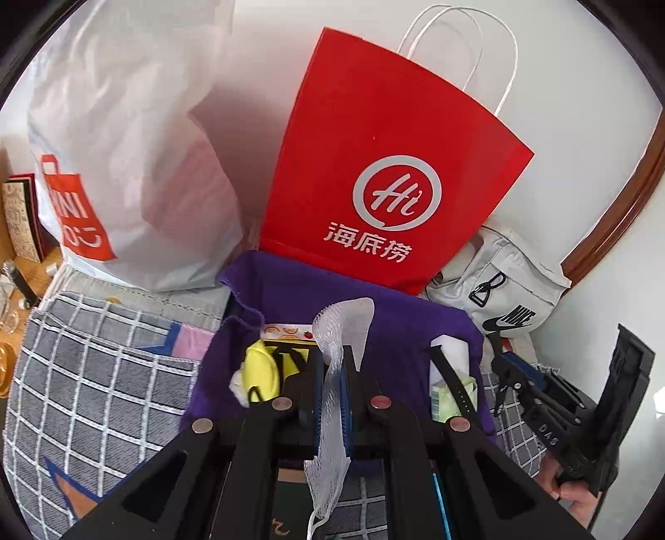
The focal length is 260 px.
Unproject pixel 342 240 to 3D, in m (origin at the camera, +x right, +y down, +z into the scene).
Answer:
(0.015, -0.051, 0.266)

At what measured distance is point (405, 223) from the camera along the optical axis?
24.4 centimetres

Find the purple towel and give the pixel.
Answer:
[390,328]

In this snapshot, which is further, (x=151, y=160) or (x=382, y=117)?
(x=382, y=117)

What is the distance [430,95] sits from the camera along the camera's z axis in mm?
142

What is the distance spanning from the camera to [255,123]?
250 millimetres

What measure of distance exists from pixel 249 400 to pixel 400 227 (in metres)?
0.214

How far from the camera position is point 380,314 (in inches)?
12.73

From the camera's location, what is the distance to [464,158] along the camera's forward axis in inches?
7.16

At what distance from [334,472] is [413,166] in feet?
0.736

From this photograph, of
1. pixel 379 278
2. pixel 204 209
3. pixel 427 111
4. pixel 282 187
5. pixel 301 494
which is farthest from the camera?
pixel 379 278

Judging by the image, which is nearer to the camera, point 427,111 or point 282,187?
point 427,111

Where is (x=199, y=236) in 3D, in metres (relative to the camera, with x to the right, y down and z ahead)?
(-0.115, -0.046, 0.206)

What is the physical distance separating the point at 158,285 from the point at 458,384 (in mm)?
334

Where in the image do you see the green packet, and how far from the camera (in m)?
(443, 395), 0.243 m

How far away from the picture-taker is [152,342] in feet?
0.673

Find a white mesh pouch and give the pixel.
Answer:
(340, 328)

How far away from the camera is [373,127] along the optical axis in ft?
0.555

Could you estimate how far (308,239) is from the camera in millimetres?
269

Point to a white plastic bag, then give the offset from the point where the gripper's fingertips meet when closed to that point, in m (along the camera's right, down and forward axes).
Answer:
(124, 165), offset (-0.119, -0.106, -0.030)

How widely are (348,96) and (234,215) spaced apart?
16.0 cm
